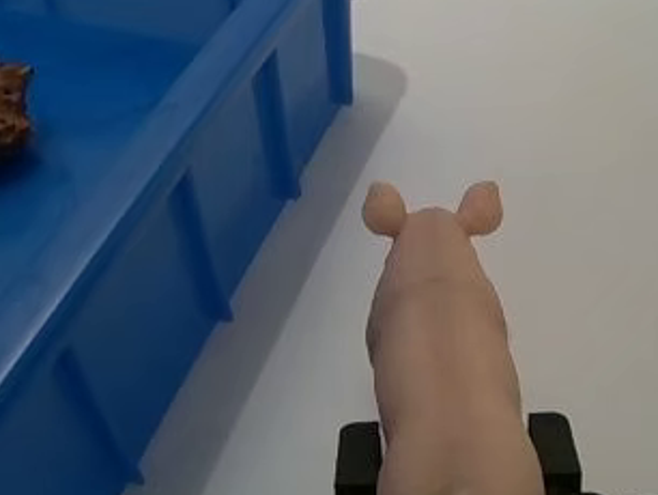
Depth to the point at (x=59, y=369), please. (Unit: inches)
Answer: 6.2
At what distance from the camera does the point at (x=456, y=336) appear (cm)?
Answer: 16.0
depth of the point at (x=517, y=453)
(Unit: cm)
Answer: 14.8
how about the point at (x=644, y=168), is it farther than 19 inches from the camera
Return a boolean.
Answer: False
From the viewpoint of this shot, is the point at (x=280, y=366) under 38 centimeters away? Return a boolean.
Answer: True
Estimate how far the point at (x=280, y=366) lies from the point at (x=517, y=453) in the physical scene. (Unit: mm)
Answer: 84
